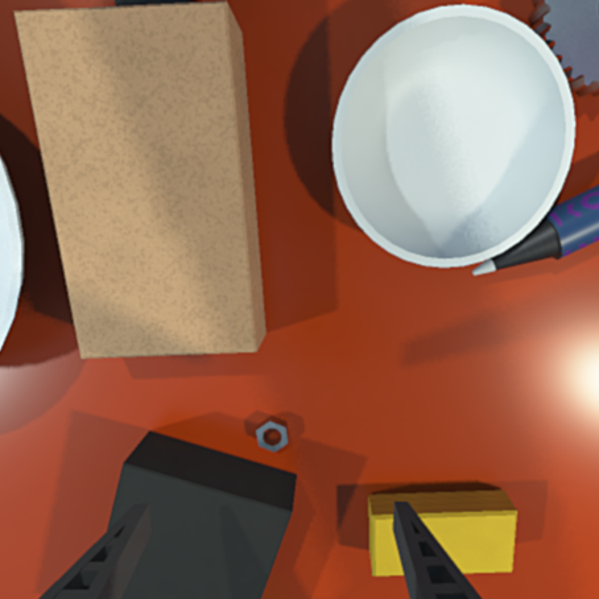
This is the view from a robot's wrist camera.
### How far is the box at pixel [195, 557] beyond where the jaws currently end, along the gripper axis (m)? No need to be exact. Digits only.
0.05

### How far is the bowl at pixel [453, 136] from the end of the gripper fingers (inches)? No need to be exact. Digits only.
6

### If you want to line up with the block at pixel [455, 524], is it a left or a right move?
right

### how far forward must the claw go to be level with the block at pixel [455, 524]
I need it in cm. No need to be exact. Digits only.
6

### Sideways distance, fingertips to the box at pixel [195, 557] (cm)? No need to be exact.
4 to the left

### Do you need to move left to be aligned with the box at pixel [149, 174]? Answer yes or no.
Yes

